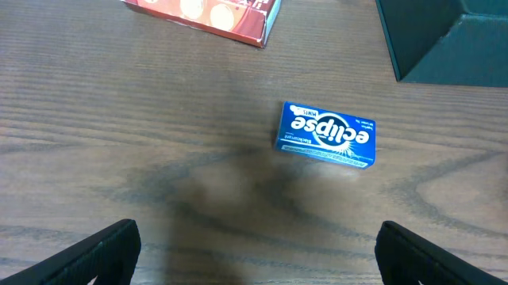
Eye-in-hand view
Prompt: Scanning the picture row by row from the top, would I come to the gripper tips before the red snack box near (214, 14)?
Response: no

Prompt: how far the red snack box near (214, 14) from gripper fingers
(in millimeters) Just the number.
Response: 203

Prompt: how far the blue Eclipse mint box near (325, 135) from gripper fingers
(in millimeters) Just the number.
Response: 123

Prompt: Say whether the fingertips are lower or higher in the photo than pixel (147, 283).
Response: higher

